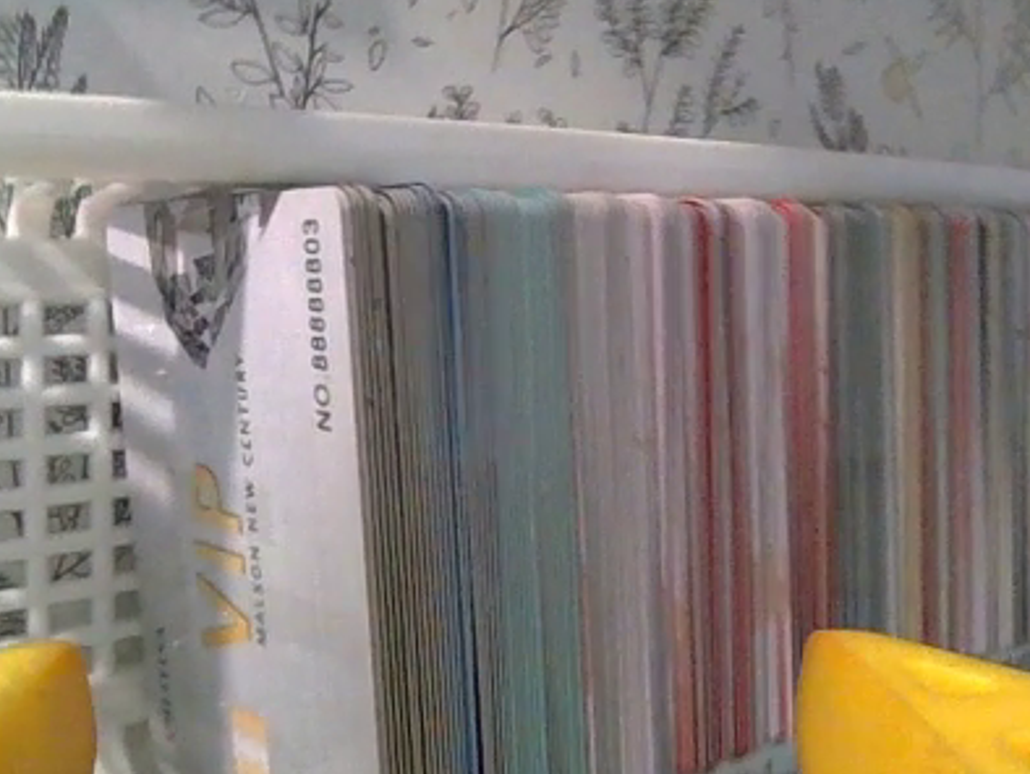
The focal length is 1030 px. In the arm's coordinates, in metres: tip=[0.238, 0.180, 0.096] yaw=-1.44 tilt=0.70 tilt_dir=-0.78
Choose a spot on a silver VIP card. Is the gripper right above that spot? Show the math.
Silver VIP card: at (247, 508)
Going straight down, the gripper lands at: (269, 582)
Offset right in the picture ≈ 0.001 m
Offset up in the picture ≈ 0.007 m
Picture right, in the arm's axes = (cos(yaw), sin(yaw)) = (cos(-1.44), sin(-1.44)) = (0.130, -0.991)
Picture up, in the arm's axes = (-sin(yaw), cos(yaw)) = (0.991, 0.130)
Move = offset right × picture right + offset up × picture up = 0.001 × (0.130, -0.991) + 0.007 × (0.991, 0.130) = (0.007, 0.000) m
Target = tip + move = (0.238, 0.180) + (0.007, 0.000) = (0.245, 0.180) m
Length of the move = √(0.007² + 0.000²) = 0.007 m
Lined up (within 0.02 m)? 0.007 < 0.02, so yes
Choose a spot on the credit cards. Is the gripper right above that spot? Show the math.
Credit cards: at (688, 485)
Going straight down, the gripper lands at: (269, 582)
Offset right in the picture ≈ 0.057 m
Offset up in the picture ≈ 0.007 m
Picture right, in the arm's axes = (cos(yaw), sin(yaw)) = (cos(-1.44), sin(-1.44)) = (0.130, -0.991)
Picture up, in the arm's axes = (-sin(yaw), cos(yaw)) = (0.991, 0.130)
Move = offset right × picture right + offset up × picture up = 0.057 × (0.130, -0.991) + 0.007 × (0.991, 0.130) = (0.014, -0.056) m
Target = tip + move = (0.238, 0.180) + (0.014, -0.056) = (0.252, 0.124) m
Length of the move = √(0.014² + (-0.056)²) = 0.058 m
Lined up (within 0.02 m)? 0.058 ≥ 0.02, so no
